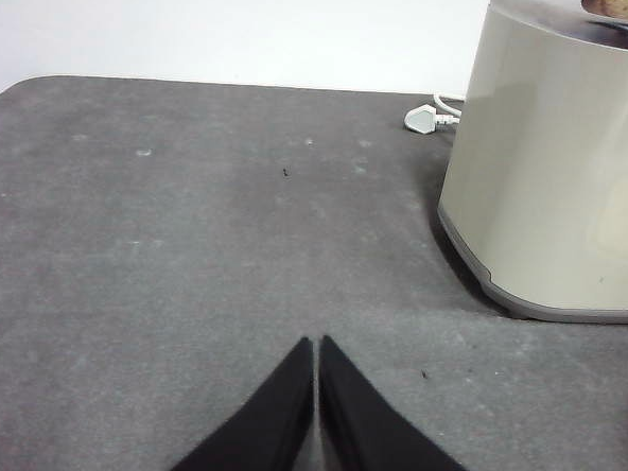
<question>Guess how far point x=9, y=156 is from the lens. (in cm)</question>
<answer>The depth is 47 cm.</answer>
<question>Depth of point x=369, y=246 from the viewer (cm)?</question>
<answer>It's roughly 38 cm from the lens.</answer>
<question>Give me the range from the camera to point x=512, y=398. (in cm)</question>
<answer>I'd say 27 cm.</answer>
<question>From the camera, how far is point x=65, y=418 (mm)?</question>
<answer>Roughly 239 mm.</answer>
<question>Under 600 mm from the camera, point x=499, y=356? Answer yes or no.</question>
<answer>yes</answer>
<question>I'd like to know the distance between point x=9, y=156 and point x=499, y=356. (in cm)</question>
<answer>~47 cm</answer>
